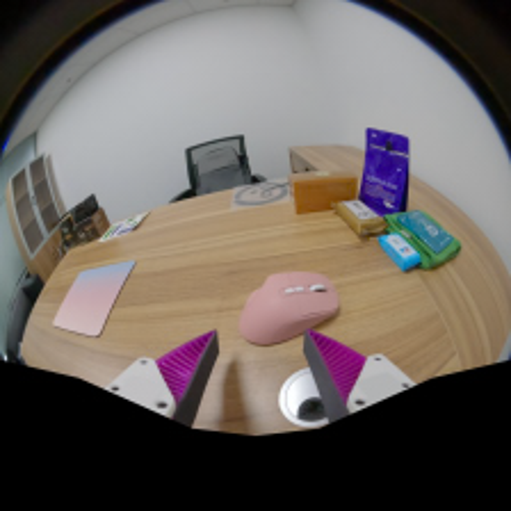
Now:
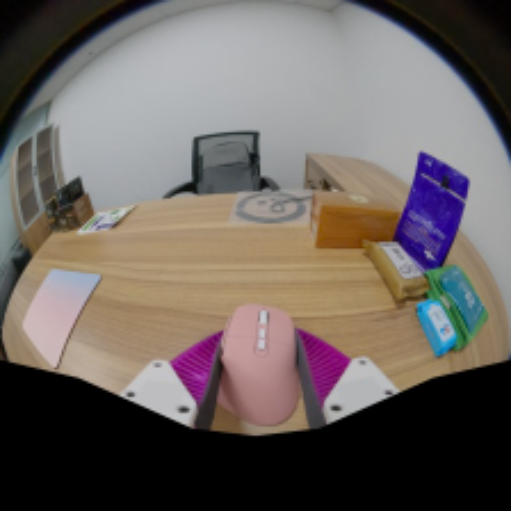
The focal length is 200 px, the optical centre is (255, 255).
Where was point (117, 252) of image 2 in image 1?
[145, 243]
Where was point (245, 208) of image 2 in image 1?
[241, 198]
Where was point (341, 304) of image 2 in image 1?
[316, 243]
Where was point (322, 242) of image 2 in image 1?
[301, 210]
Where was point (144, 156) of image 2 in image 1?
[141, 172]
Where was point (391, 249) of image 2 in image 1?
[351, 204]
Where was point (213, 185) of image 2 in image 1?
[210, 188]
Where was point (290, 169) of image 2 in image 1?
[278, 165]
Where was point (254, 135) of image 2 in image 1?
[240, 139]
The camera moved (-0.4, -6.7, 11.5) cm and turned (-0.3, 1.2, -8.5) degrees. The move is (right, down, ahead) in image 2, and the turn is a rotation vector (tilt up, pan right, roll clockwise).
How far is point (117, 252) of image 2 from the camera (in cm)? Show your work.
Match in image 1: (145, 243)
Lens distortion: too large to triangulate
Depth ≈ 33.6 cm
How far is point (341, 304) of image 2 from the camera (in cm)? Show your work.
Match in image 1: (316, 243)
Lens distortion: too large to triangulate
Depth ≈ 22.3 cm
